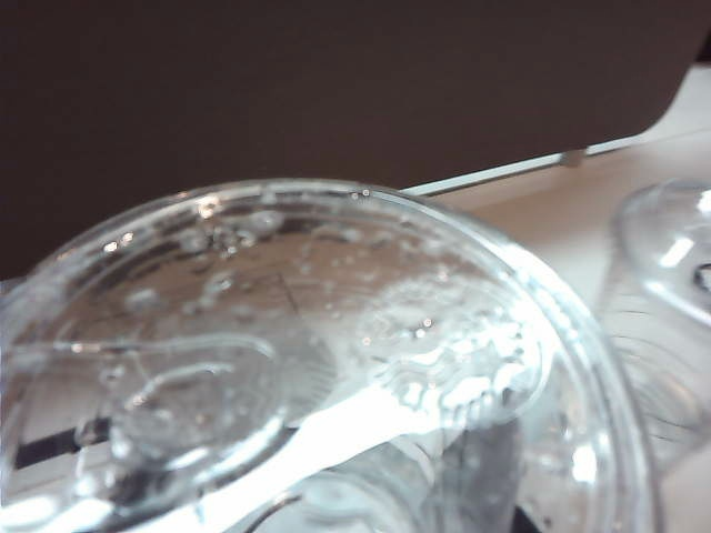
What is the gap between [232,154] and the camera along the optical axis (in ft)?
1.09

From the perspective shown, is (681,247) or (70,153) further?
(70,153)

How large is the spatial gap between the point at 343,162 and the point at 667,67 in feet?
1.00

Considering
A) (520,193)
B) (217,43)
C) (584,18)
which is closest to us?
(217,43)

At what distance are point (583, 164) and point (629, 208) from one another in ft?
1.10

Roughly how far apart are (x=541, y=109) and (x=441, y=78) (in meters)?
0.11

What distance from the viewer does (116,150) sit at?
298 millimetres

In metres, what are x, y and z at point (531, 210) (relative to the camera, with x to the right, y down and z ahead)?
(0.146, -0.051, 0.444)

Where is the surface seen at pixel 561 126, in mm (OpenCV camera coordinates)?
(172, -124, 444)

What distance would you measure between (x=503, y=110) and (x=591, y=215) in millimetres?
124

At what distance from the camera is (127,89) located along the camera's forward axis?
0.907ft

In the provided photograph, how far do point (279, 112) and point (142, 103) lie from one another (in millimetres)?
80

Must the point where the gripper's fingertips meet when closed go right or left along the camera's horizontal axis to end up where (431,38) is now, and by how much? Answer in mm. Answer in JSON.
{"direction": "right", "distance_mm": 53}

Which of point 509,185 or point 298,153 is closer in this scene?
point 298,153

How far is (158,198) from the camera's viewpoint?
332mm

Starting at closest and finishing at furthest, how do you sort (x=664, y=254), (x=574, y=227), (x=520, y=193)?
(x=664, y=254), (x=574, y=227), (x=520, y=193)

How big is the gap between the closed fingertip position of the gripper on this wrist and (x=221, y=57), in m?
0.26

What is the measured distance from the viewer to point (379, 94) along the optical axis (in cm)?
34.4

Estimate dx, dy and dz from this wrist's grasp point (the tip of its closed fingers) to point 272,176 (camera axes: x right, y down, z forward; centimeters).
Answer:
(-5.6, -10.3, 26.2)

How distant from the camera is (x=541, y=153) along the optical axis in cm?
46.1

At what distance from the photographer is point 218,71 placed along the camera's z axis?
0.29 meters

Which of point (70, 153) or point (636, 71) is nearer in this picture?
point (70, 153)

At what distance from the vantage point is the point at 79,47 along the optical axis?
25.3cm

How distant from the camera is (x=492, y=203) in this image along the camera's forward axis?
1.473 ft

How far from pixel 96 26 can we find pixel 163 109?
2.11 inches

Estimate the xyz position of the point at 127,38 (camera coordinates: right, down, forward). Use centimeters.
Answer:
(-12.1, -11.7, 25.9)
